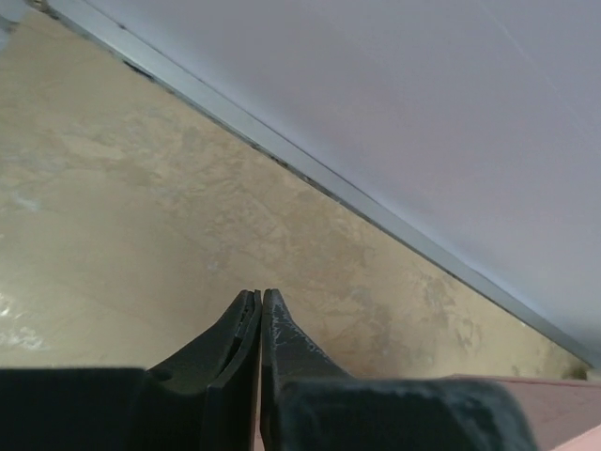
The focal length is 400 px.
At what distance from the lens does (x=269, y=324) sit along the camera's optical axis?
0.103m

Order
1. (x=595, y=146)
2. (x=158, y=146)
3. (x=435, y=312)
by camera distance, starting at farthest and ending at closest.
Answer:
(x=435, y=312)
(x=158, y=146)
(x=595, y=146)

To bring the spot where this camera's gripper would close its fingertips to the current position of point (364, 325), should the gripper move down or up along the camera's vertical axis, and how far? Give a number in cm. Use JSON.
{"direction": "down", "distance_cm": 8.3}

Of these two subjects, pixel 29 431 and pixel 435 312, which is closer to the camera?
pixel 29 431

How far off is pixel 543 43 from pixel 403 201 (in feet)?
0.787

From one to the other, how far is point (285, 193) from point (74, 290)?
20.6 cm

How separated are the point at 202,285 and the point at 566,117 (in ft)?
0.974

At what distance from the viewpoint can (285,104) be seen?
0.365m

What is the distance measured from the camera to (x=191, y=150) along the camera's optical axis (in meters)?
0.353

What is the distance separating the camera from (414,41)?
25.3 cm

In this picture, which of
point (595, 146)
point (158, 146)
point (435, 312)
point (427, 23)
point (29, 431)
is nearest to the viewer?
point (29, 431)

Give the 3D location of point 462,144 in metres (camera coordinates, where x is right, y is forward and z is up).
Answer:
(0.129, 0.327, 0.065)

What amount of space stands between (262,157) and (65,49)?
0.184 m

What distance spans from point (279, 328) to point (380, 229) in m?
0.385

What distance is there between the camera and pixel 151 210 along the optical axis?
0.332m

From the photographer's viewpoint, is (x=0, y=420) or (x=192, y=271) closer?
(x=0, y=420)

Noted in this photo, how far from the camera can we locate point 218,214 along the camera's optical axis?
36.3 cm

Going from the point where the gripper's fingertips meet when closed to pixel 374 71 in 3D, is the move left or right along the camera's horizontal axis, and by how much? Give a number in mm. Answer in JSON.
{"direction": "right", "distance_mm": 66}

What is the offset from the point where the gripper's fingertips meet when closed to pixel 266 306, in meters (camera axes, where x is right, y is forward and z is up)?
(0.004, -0.026, 0.002)

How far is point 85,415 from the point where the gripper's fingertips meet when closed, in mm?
119

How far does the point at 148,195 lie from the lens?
331mm

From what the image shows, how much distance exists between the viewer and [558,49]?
22.4 cm

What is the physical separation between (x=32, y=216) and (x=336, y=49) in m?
0.250

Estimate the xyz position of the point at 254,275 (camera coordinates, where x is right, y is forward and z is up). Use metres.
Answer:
(-0.043, 0.378, -0.047)

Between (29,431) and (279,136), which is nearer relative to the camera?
(29,431)

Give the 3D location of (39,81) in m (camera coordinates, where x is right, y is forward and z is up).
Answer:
(-0.197, 0.295, 0.109)

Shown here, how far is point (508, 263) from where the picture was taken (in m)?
0.504
